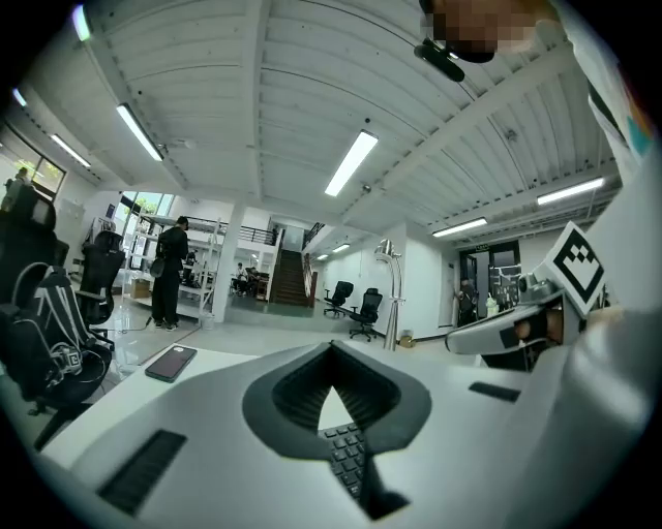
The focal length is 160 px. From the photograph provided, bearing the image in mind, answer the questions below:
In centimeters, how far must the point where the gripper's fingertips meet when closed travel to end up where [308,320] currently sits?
374.5

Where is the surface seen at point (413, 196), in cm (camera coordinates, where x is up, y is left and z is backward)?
(137.4, -162.7, -276.8)

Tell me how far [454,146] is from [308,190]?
104.89 inches

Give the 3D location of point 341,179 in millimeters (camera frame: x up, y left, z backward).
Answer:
(1200, -142, -2005)

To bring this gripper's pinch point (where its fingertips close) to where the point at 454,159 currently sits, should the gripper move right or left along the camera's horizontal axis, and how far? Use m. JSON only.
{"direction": "right", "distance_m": 1.777}

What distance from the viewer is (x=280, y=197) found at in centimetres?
343.8

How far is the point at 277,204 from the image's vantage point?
11.393ft

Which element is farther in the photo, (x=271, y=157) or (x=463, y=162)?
(x=271, y=157)

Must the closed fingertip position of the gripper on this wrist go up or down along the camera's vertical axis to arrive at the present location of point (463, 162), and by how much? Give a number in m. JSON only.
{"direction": "up", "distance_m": 1.585}

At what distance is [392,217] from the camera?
3.68 m

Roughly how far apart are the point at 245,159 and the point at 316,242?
3109 mm

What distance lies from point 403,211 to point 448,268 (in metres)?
2.47

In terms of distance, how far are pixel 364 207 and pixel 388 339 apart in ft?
9.80

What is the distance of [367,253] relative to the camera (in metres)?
4.89

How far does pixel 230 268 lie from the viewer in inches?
117.02

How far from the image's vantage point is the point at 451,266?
4.24 m

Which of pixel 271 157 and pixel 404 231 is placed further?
pixel 404 231

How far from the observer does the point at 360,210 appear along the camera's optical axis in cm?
321.9

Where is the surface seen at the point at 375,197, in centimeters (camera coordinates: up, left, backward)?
(123.2, -80.6, -265.2)

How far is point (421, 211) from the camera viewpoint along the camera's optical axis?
125.45 inches

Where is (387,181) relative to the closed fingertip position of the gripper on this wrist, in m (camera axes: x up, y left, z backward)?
(1.428, -0.899, -2.178)

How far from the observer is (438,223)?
138.00 inches

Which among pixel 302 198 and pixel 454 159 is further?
pixel 302 198

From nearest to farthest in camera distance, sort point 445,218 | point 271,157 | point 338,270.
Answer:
point 271,157
point 445,218
point 338,270

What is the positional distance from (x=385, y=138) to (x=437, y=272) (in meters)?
3.68

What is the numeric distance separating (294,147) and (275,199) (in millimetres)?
1685

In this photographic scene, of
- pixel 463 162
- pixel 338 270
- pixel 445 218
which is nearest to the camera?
pixel 463 162
